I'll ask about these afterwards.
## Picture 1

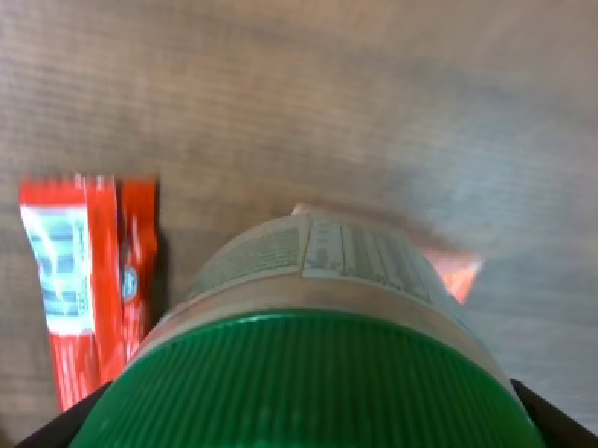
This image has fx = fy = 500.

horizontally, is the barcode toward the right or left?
Left
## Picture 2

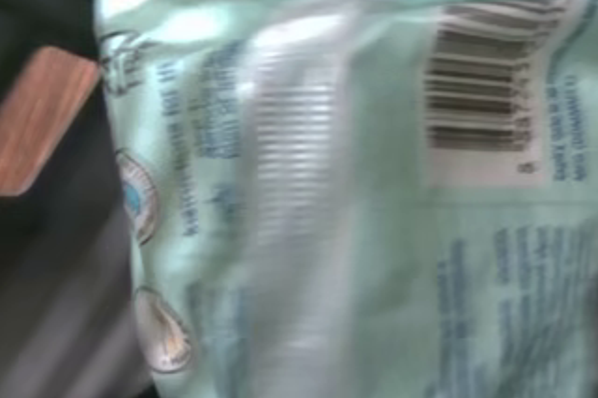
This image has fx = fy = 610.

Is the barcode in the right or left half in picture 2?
Right
